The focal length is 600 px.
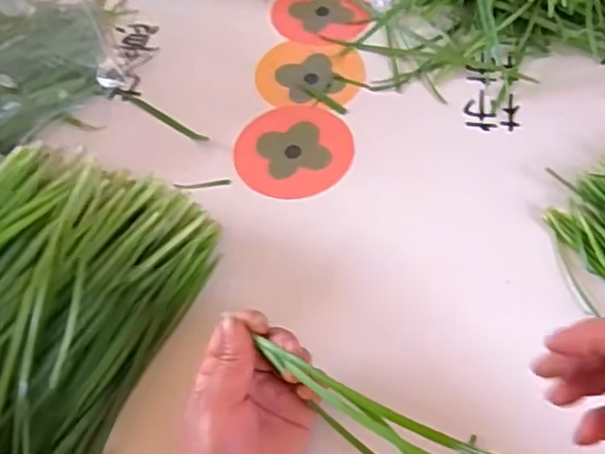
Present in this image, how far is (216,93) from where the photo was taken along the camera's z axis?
554mm

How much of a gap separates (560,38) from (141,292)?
41.9cm

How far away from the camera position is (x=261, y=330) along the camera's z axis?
34.0 centimetres

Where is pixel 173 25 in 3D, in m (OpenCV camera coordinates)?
(-0.111, -0.181, 0.620)

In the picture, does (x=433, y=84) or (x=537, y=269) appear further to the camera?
(x=433, y=84)

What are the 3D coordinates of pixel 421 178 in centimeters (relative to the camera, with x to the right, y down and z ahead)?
(9.7, -3.6, 47.5)

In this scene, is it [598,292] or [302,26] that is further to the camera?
[302,26]

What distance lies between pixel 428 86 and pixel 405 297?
211 millimetres

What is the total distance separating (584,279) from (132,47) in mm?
442

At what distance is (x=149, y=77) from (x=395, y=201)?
25.2 centimetres

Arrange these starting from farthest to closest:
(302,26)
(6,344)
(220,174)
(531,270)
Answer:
(302,26) > (220,174) > (531,270) > (6,344)

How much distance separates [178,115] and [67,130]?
85 millimetres

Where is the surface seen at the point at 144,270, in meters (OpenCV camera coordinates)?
(-0.096, 0.031, 0.407)

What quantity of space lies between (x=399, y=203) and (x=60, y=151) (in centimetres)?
22.9

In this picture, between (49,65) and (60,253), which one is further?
(49,65)

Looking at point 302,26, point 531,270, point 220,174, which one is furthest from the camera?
point 302,26

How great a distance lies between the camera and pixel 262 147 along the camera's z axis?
0.51 metres

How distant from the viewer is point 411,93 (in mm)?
535

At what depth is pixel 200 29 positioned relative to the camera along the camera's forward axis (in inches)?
24.18

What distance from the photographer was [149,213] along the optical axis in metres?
0.41

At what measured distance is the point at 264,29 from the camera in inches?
23.86

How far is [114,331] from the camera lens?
1.292 ft

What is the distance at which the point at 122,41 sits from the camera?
0.60m
